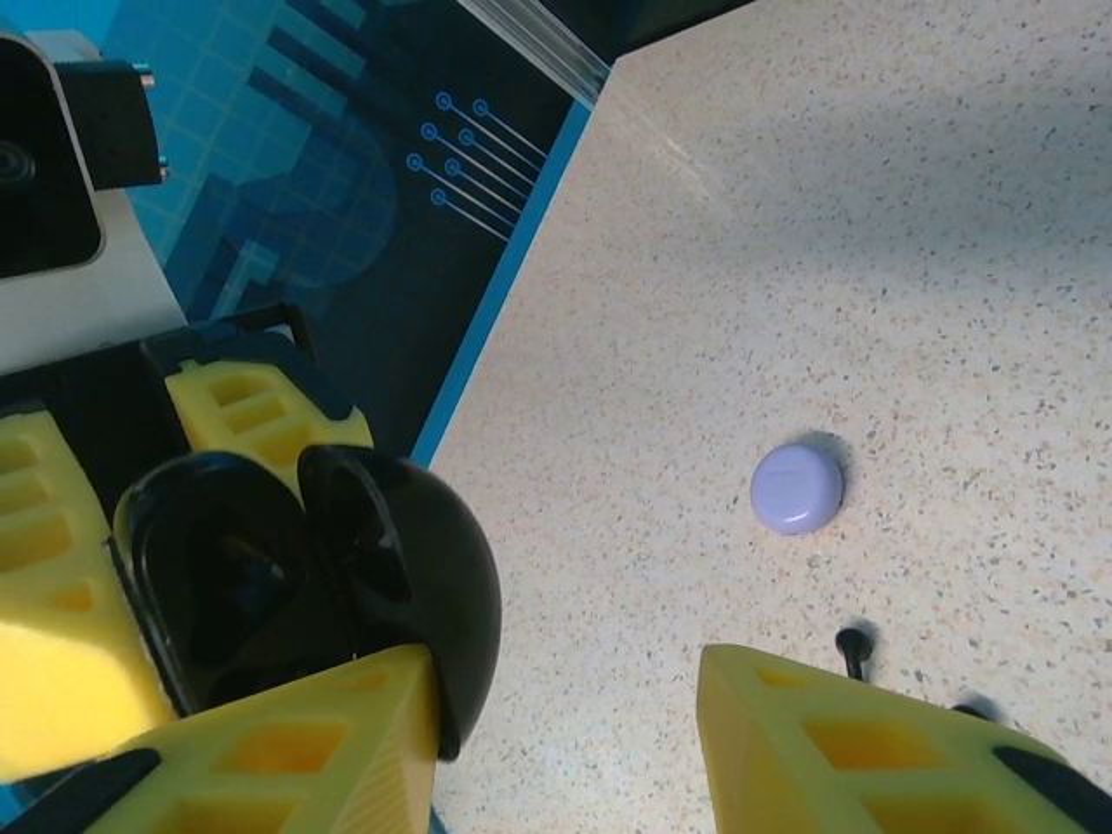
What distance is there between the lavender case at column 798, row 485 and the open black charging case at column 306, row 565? About 11.8 inches.
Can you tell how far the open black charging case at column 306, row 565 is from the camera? About 3.6 inches.
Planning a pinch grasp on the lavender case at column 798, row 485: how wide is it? About 1.8 inches.
